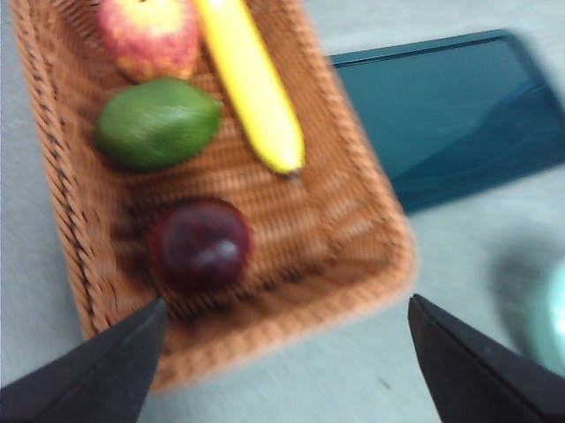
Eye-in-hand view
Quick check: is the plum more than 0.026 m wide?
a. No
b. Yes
b. Yes
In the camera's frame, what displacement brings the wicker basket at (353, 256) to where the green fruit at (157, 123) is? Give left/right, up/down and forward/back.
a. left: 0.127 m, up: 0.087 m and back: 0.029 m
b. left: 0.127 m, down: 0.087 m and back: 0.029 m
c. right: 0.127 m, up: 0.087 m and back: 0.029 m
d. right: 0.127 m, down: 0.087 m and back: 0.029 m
a. left: 0.127 m, up: 0.087 m and back: 0.029 m
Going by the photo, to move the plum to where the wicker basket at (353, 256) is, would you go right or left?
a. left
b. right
b. right
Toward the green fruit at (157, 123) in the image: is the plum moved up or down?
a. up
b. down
a. up
